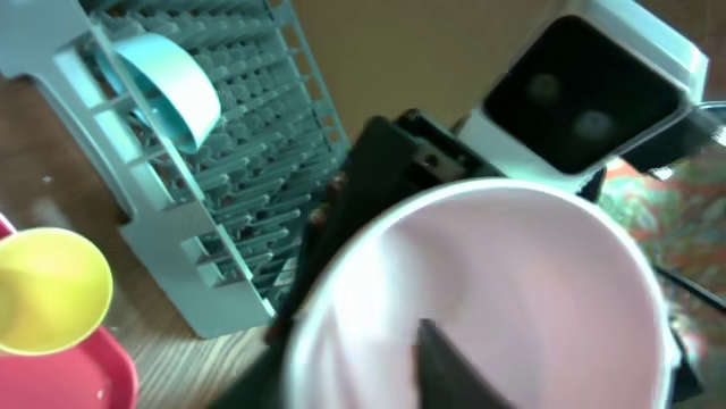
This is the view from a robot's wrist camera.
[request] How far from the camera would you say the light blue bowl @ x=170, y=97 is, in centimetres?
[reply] 30.1
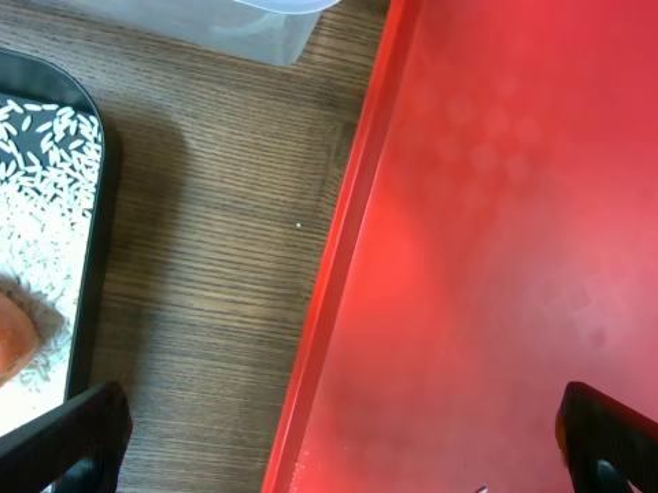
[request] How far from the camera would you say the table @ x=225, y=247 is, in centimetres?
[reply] 19.6
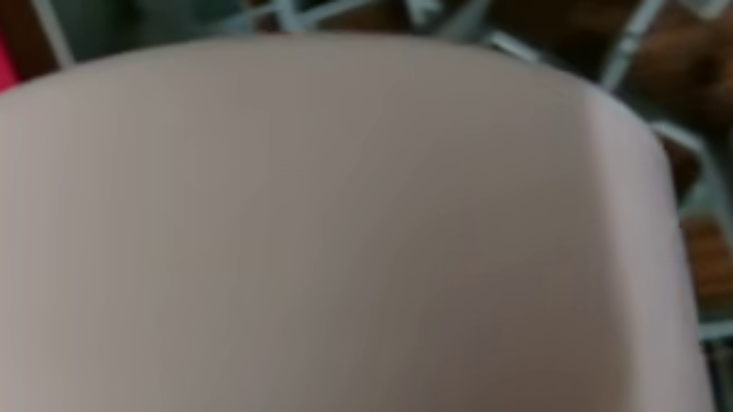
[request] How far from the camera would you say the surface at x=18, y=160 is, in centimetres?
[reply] 5.9
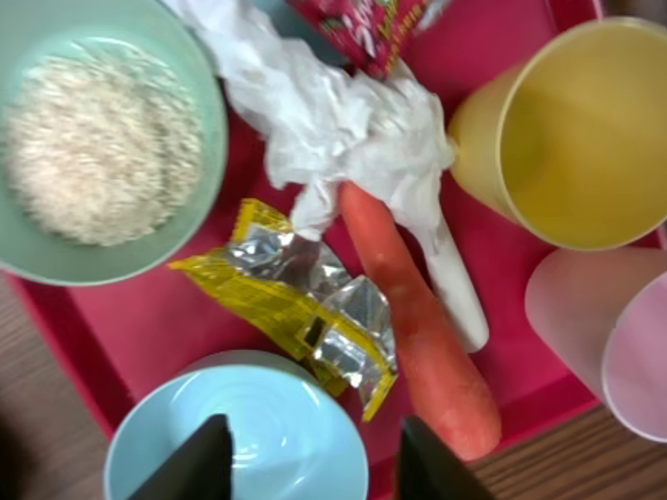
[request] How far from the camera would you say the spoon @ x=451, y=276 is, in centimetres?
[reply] 25.1
